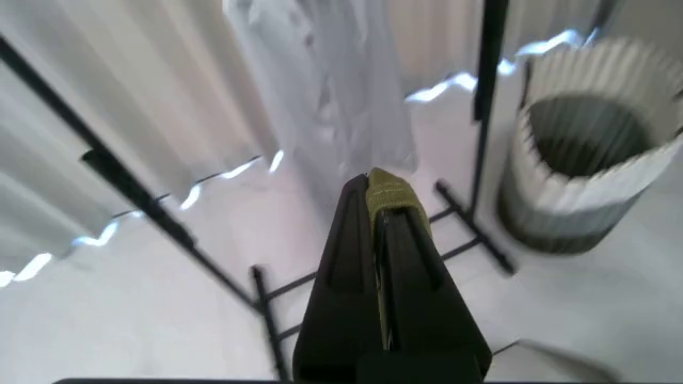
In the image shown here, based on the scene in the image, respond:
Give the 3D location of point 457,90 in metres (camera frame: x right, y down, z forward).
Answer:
(0.523, -0.460, 1.518)

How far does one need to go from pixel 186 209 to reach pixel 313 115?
1.153 meters

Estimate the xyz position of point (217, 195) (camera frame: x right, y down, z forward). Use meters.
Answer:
(-0.502, 0.007, 1.419)

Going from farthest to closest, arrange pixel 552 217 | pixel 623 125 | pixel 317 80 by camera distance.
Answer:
pixel 623 125 > pixel 552 217 > pixel 317 80

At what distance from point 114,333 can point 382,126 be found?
1108mm

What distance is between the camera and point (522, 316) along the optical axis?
0.918 meters

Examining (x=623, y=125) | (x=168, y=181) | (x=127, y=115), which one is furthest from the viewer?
(x=168, y=181)

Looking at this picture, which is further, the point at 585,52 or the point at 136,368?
the point at 136,368

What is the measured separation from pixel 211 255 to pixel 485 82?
104.5 cm

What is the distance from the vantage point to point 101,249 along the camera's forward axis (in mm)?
1375

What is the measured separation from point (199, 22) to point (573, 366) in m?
1.254

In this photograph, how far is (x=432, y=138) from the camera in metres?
1.380

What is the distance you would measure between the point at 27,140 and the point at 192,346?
2.774 feet

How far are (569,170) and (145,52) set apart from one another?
4.502ft

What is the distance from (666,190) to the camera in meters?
1.043

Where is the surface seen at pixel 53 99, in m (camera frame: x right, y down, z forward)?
(-0.390, -0.129, 0.465)

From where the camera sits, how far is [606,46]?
87.5 centimetres

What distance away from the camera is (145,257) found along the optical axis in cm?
130.6

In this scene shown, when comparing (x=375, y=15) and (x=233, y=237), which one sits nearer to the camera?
(x=375, y=15)

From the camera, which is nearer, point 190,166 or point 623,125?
point 623,125

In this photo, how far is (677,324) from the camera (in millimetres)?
833

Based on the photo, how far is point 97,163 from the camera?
526 millimetres

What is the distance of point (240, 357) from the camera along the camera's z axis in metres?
1.006
